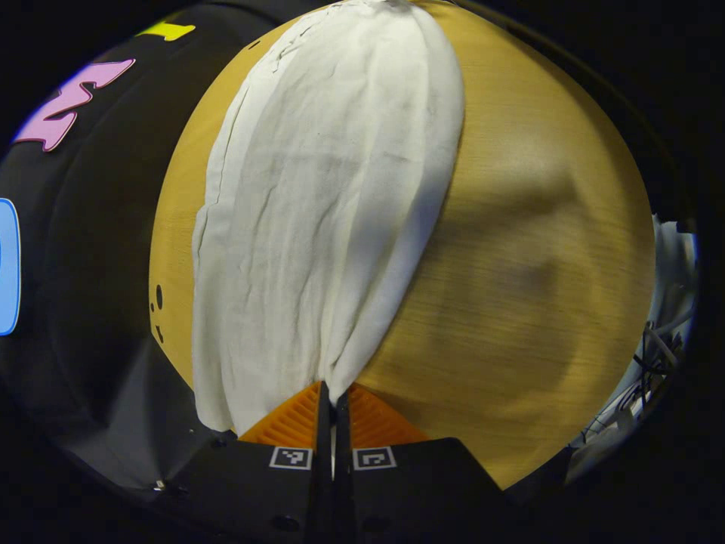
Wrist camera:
Can you tell me whether point (283,335) or the wooden tabletop seen at (532,264) is closer to the camera? Use a full sentence.

Between the wooden tabletop seen at (532,264) and point (283,335), the nearer to the camera turns out to be the wooden tabletop seen at (532,264).

Seen from the camera, which is farther off, the white trousers seen at (320,219) or point (212,312)? Use a full sentence.

Ranking the white trousers seen at (320,219) and point (212,312) by depth, the farther comes out as point (212,312).

the depth at point (535,224)? Roughly is fine. Tell me briefly.

The camera is separated from point (535,224) by 9 cm.

Work out how far the wooden tabletop seen at (532,264) is from the white trousers seen at (320,219). Roughly is fine. Use a full sentence.

The distance of the wooden tabletop seen at (532,264) from the white trousers seen at (320,219) is about 12 cm.

What's the range from the camera to point (222,232)? Roughly is fine. Tell me briefly.

Point (222,232) has a depth from the camera of 20 cm.

